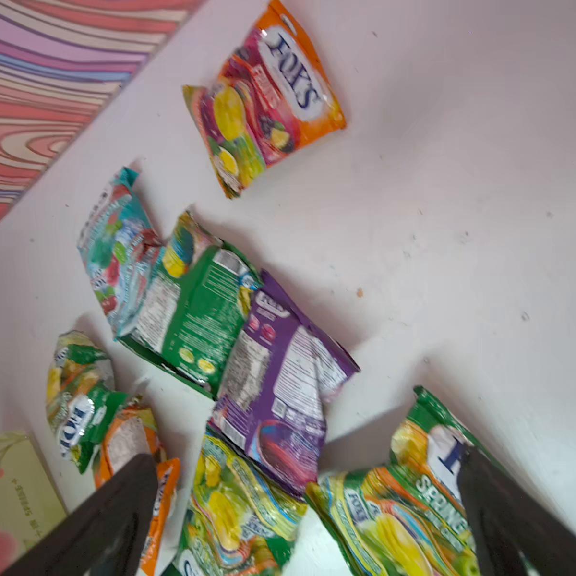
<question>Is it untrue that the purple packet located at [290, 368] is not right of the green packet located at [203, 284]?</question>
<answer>Yes</answer>
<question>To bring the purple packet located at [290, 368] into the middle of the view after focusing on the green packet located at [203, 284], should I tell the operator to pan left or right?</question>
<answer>Right</answer>
